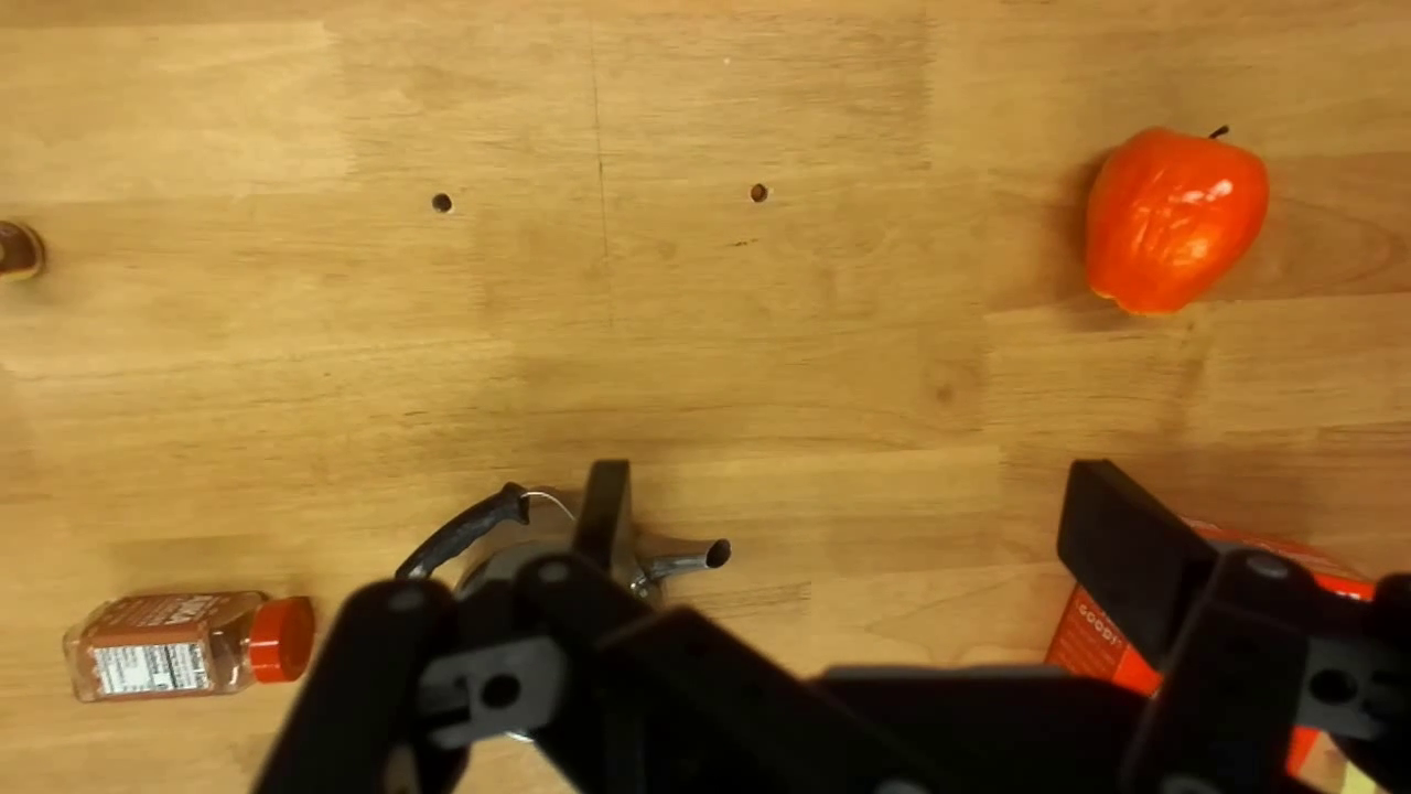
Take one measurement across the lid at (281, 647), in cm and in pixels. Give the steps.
Actual span: about 4.3 cm
Edge pixels: (281, 599), (281, 682)
Span in pixels = 682 - 599 = 83 px
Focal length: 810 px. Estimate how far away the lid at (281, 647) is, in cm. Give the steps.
Depth = focal length * actual span / span in pixels = 810 * 4.3 / 83 = 42.0 cm
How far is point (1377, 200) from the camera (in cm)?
43.9
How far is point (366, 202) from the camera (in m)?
0.40
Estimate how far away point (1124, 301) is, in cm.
40.1
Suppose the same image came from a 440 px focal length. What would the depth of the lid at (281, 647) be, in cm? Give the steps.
Depth = focal length * actual span / span in pixels = 440 * 4.3 / 83 = 22.8 cm
